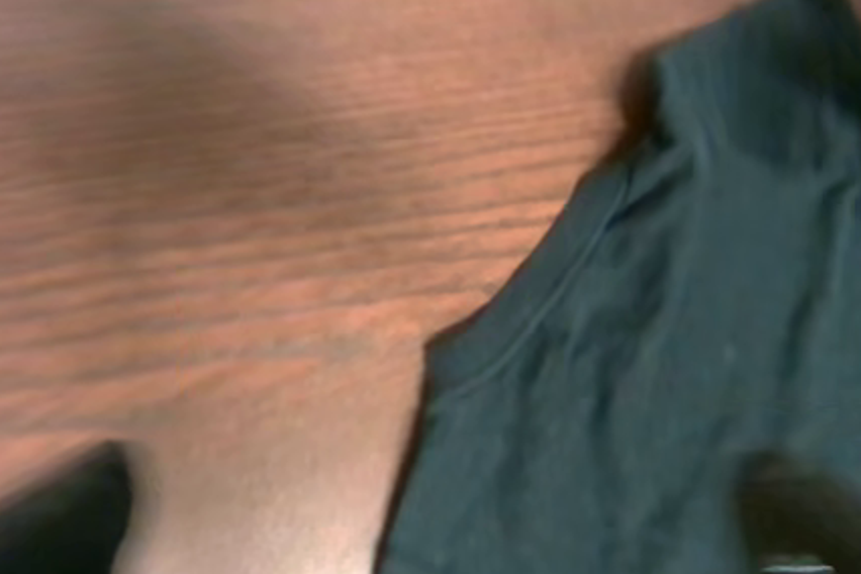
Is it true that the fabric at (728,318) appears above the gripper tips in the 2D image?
yep
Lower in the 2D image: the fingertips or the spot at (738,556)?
the spot at (738,556)
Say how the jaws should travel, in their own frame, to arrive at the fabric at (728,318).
right by 15.0 cm, then down by 11.1 cm, then forward by 21.7 cm
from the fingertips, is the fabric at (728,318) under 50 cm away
yep
